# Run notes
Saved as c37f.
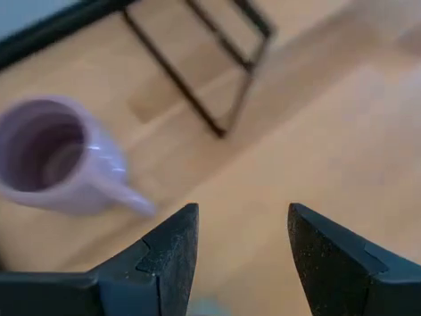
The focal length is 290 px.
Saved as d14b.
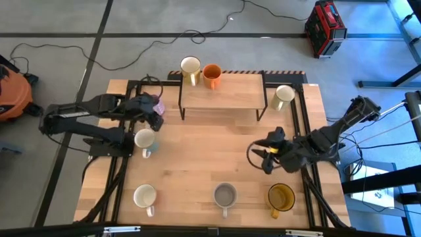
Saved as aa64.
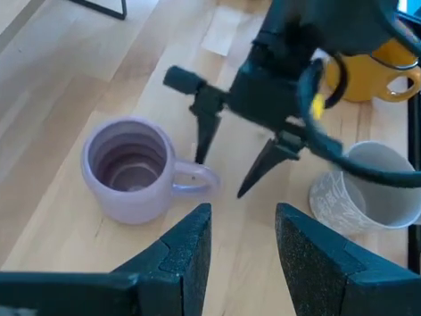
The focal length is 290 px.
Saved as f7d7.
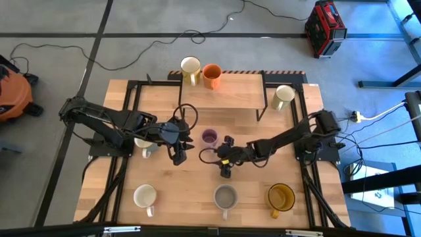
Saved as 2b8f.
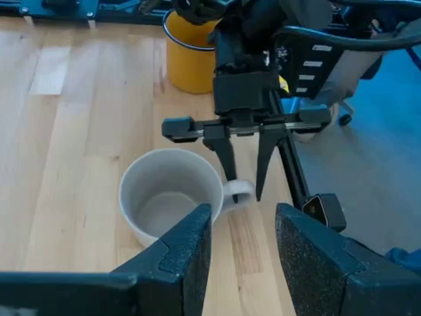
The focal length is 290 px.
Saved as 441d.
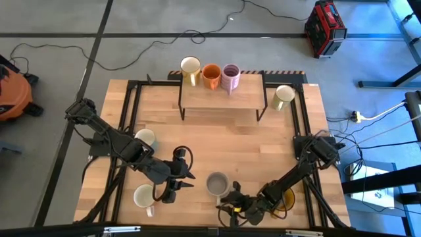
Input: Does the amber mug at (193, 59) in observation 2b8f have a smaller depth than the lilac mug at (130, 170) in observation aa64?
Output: nope
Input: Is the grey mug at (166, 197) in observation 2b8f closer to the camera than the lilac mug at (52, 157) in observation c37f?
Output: nope
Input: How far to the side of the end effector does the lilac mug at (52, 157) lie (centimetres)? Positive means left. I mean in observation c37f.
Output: 17.4
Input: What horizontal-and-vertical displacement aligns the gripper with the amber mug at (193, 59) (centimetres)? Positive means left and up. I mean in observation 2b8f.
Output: (4.4, 5.5)
